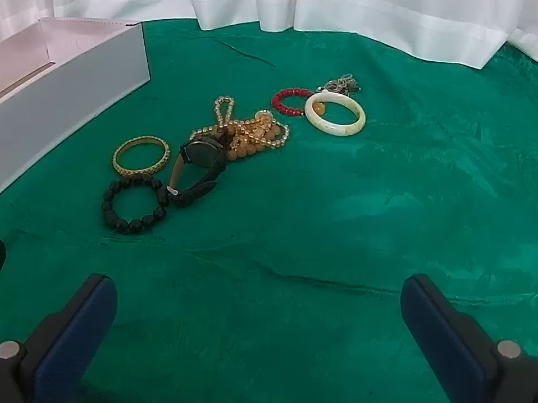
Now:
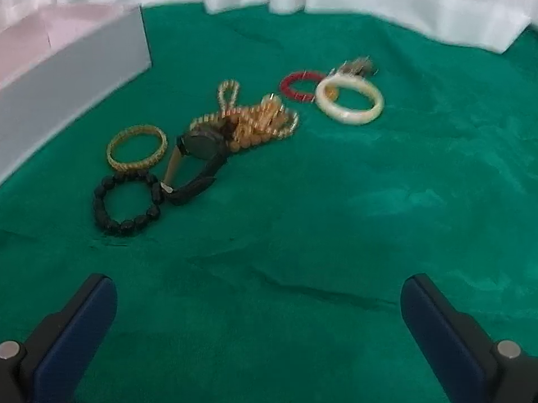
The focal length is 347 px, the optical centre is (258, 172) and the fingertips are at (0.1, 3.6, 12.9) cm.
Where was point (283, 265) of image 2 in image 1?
[280, 258]
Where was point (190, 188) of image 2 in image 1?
[193, 191]
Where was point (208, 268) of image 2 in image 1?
[212, 260]
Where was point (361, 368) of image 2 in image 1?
[354, 347]
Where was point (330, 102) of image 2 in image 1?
[318, 116]
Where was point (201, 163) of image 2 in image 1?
[202, 170]
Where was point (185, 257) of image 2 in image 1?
[190, 251]
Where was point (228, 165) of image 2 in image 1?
[227, 172]
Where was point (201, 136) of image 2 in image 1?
[203, 144]
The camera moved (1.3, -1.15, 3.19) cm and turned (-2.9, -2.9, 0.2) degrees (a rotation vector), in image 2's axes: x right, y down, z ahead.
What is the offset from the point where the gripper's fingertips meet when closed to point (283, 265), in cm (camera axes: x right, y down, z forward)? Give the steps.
In image 1: (280, 258)
Lens distortion: small
Corrected for the turn = (280, 258) rotated by (2.9, 2.9, -0.2) degrees = (298, 240)
Parallax in y = 240 - 265 = -25 px
Pixels from centre = 240 - 172 = 68 px
Depth = (focal length · move down - pixels from centre · move ahead) / parallax = (347 · (-1.15) - 68 · 3.19) / (-25) = (-399.05 - 216.92) / (-25) = -615.97 / (-25) = 24.6 cm
Right of the camera ≈ 1.9 cm
Down from the camera ≈ 6.8 cm
From the fingertips = (right, down, depth) - fingertips = (1.9, 6.8, 24.6) - (0.1, 3.6, 12.9) = (1.8, 3.2, 11.7) cm
Between the fingers? no
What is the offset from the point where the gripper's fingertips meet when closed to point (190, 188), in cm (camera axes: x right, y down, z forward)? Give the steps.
In image 1: (193, 191)
Lens distortion: small
Corrected for the turn = (193, 191) rotated by (2.9, 2.9, -0.2) degrees = (211, 174)
Parallax in x = 211 - 190 = 21 px
Pixels from centre = 211 - 258 = -47 px
Depth = (focal length · move right - pixels from centre · move ahead) / parallax = (347 · 1.3 - (-47) · 3.19) / 21 = (451.1 - (-149.93)) / 21 = 601.03 / 21 = 28.6 cm
Right of the camera = (x - centre x) · depth / focal length = (190 - 258) · 28.6 / 347 = -5.6 cm
Down from the camera = (y - centre y) · depth / focal length = (188 - 172) · 28.6 / 347 = 1.3 cm
From the fingertips = (right, down, depth) - fingertips = (-5.6, 1.3, 28.6) - (0.1, 3.6, 12.9) = (-5.7, -2.3, 15.7) cm
Between the fingers? no
